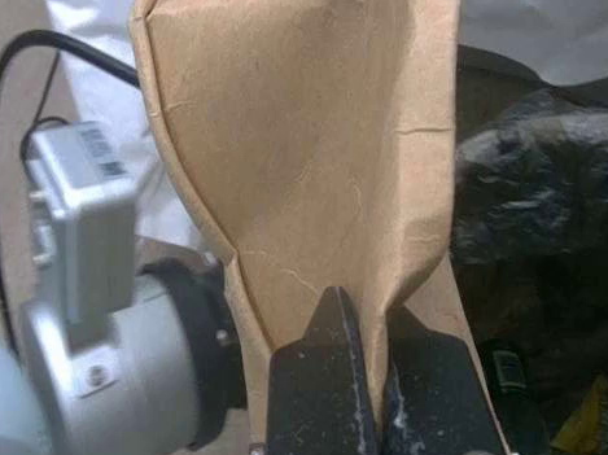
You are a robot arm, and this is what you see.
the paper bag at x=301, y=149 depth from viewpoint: 14.6 centimetres.
